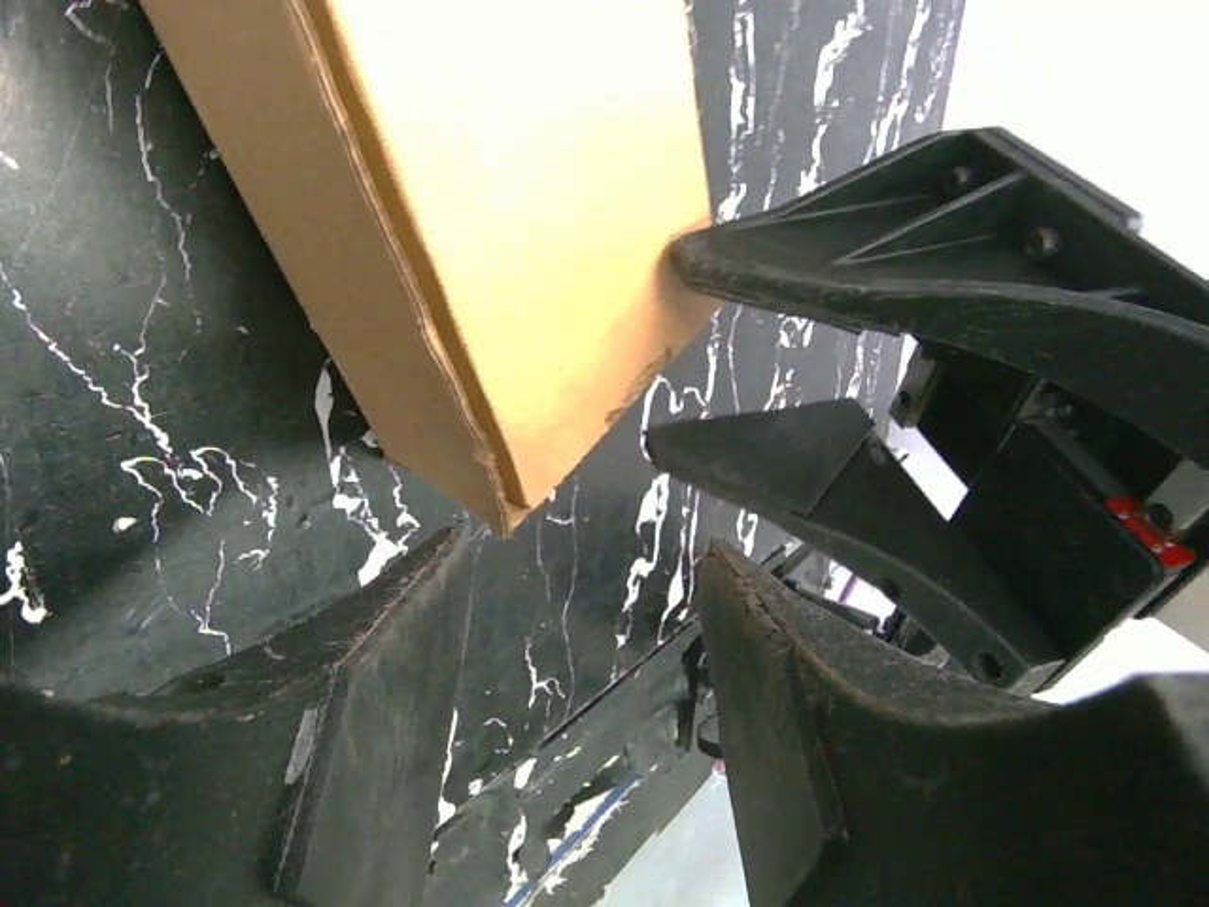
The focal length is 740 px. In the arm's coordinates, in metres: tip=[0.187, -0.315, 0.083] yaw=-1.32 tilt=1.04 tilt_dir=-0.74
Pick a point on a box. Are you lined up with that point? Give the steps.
Box: at (467, 178)
Going straight down, the gripper lands at: (498, 523)
Error right in the picture ≈ -0.011 m
Error up in the picture ≈ 0.071 m
Picture right, in the arm's axes = (cos(yaw), sin(yaw)) = (cos(-1.32), sin(-1.32)) = (0.248, -0.969)
Picture up, in the arm's axes = (-sin(yaw), cos(yaw)) = (0.969, 0.248)
Move = error right × picture right + error up × picture up = -0.011 × (0.248, -0.969) + 0.071 × (0.969, 0.248) = (0.066, 0.028) m
New position = tip + move = (0.187, -0.315) + (0.066, 0.028) = (0.253, -0.287) m
Distance to move = √(0.066² + 0.028²) = 0.072 m
Lined up (within 0.02 m)? 0.072 ≥ 0.02, so no
